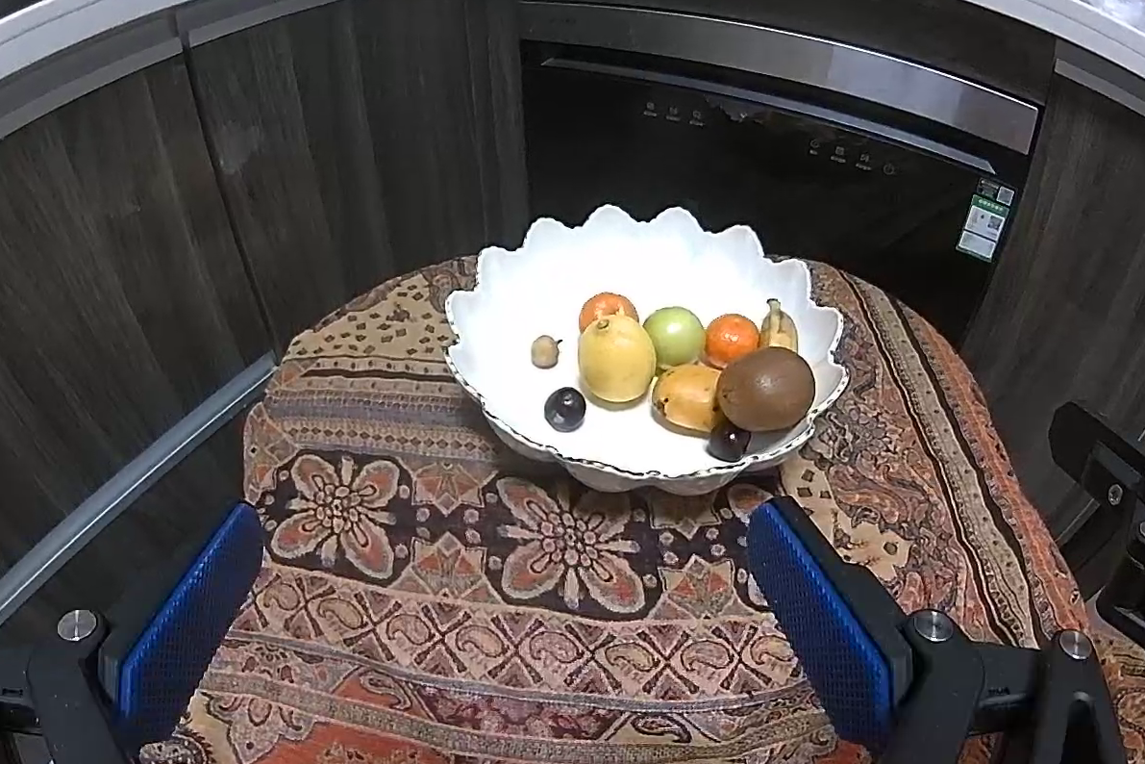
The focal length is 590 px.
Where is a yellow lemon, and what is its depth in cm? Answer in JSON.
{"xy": [615, 358], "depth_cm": 38.6}
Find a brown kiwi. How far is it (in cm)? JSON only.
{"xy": [764, 389], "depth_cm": 33.0}
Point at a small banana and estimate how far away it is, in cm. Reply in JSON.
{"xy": [779, 329], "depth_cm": 40.1}
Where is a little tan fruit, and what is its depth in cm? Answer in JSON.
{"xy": [543, 350], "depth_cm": 44.2}
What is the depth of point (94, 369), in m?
0.406
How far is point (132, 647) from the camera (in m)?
0.061
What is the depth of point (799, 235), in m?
0.599
